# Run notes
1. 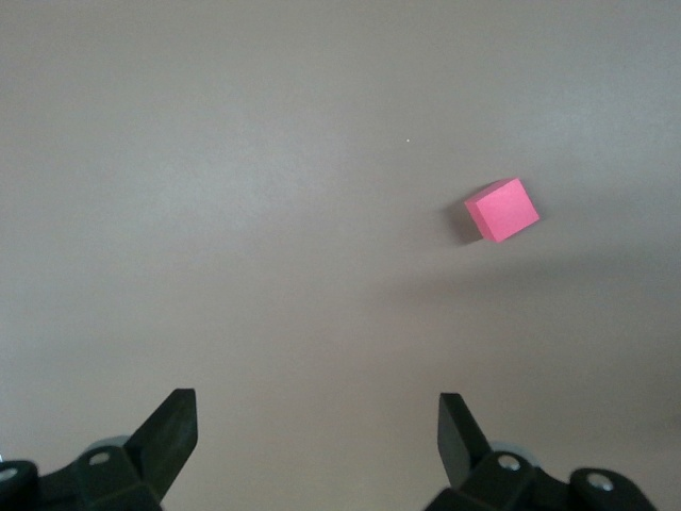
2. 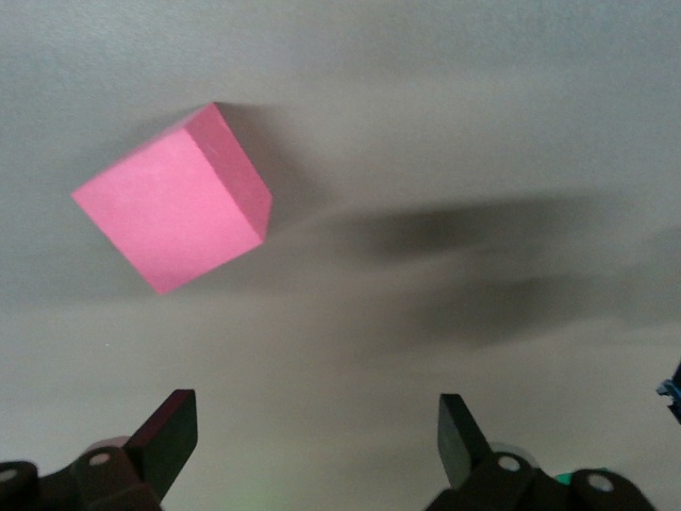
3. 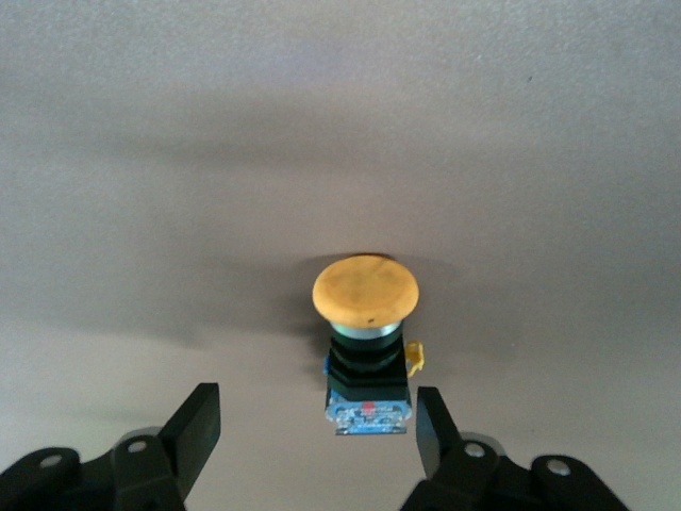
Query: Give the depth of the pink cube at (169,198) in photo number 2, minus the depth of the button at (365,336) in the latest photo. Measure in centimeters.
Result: 2.7 centimeters.
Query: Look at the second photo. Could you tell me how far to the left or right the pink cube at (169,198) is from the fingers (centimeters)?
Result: 6.3 centimeters left.
